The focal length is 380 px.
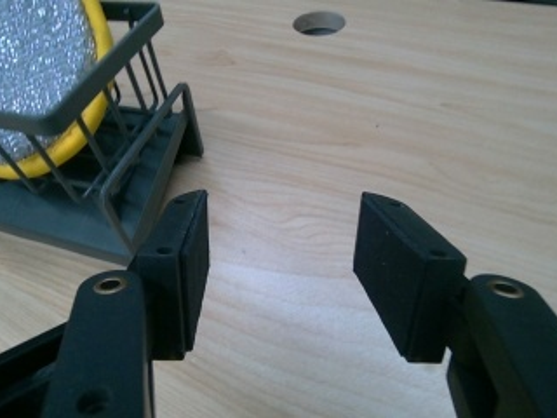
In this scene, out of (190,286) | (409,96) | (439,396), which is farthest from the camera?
(409,96)

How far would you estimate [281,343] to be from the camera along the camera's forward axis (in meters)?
0.177

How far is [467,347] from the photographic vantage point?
7.1 centimetres

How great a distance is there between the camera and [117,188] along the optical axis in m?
0.206

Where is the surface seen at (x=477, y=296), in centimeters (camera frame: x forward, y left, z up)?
(6.8, -3.5, -1.5)

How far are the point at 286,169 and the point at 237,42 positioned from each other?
6.90 inches

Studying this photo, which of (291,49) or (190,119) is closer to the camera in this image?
(190,119)

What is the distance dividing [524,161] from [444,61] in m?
0.116

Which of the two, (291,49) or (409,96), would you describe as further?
(291,49)

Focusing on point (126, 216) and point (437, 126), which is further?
point (437, 126)

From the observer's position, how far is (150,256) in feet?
0.236

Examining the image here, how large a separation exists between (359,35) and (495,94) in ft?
0.425

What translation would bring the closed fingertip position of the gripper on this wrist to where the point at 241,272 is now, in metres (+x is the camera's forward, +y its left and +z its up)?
(0.089, 0.021, -0.028)

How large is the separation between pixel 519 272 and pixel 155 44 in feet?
1.155

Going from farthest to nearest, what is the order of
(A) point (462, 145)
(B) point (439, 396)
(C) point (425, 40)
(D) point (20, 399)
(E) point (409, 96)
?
(C) point (425, 40), (E) point (409, 96), (A) point (462, 145), (B) point (439, 396), (D) point (20, 399)

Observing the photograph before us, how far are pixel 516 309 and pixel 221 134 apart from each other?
0.767ft

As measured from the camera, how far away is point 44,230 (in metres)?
0.206

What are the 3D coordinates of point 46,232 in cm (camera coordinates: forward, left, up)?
(20.6, 13.2, -1.3)

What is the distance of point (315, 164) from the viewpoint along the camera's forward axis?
24.9 cm

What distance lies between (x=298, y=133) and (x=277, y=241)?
9.2 cm

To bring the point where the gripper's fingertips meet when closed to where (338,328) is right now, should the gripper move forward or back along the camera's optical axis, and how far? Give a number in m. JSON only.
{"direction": "forward", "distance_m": 0.068}

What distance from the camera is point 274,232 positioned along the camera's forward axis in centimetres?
21.7

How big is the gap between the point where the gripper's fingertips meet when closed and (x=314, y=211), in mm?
114

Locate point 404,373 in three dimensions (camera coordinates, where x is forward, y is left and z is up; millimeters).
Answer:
(167, -54, -71)

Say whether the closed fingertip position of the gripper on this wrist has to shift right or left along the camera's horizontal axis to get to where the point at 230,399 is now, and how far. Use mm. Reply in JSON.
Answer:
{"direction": "left", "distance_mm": 22}

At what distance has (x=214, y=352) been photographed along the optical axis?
176mm

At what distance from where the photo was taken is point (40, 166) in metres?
0.189
